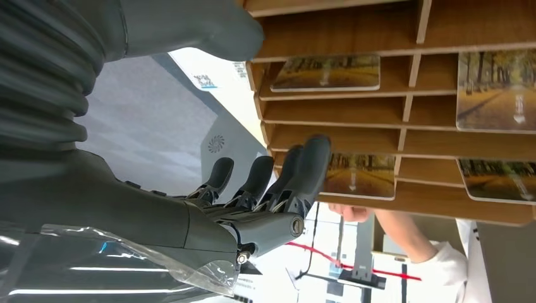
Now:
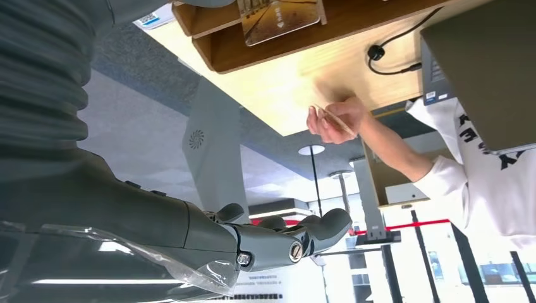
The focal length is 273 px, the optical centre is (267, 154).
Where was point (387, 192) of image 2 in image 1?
[384, 240]
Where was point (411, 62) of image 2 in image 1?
hidden
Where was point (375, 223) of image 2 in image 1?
[364, 263]
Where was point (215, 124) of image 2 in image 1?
[238, 134]
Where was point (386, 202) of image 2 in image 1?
[380, 249]
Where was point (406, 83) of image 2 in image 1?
hidden
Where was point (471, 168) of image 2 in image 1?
[474, 269]
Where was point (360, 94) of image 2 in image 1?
hidden
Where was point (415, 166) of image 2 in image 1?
[418, 248]
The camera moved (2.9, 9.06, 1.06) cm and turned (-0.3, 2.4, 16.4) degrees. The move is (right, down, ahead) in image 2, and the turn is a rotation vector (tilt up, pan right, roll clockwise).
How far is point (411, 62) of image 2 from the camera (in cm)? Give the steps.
Match in image 1: hidden, so can't triangulate
Depth by eye ≈ 45.2 cm
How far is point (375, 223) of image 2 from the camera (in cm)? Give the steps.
Match in image 1: (364, 263)
Lens distortion: small
With the camera's turn undone = (364, 263) rotated by (0.3, -2.4, -16.4) degrees = (377, 230)
Disparity in y = 230 - 223 = 7 px, too small to triangulate
Depth by eye ≈ 307.1 cm
